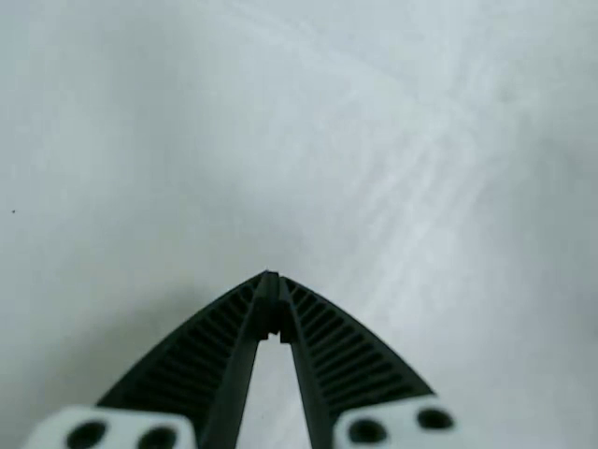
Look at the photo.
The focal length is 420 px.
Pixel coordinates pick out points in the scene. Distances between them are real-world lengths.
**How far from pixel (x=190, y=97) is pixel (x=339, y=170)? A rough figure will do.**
Roughly 7 cm

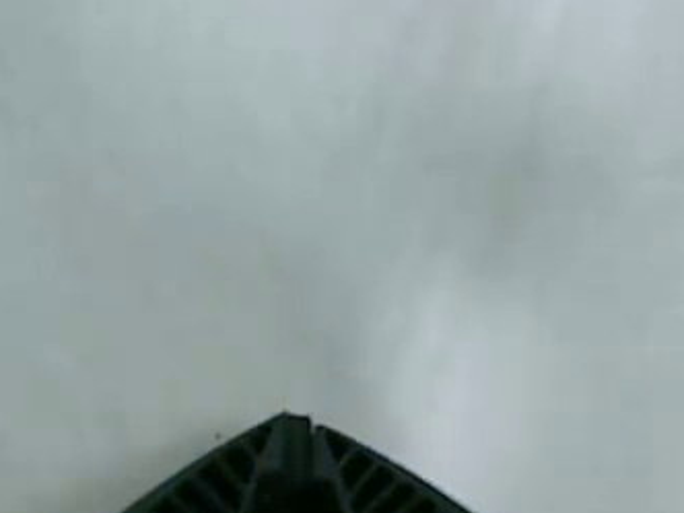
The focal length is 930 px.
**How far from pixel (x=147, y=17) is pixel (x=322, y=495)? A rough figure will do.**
Roughly 8 cm

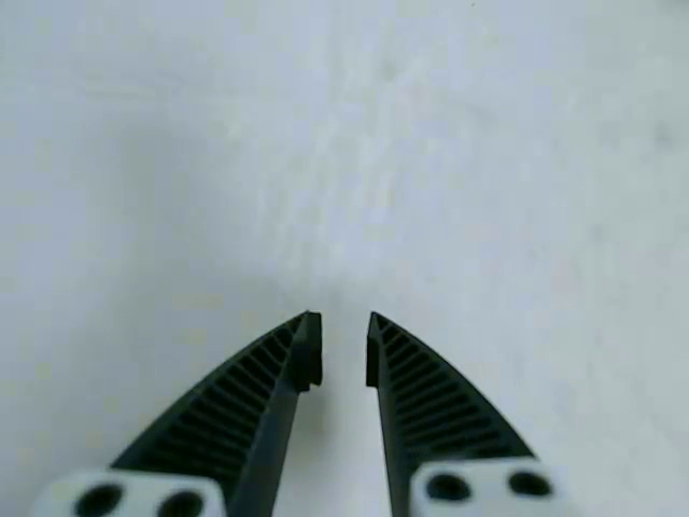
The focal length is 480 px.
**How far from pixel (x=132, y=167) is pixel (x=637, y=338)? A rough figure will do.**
Roughly 18 cm

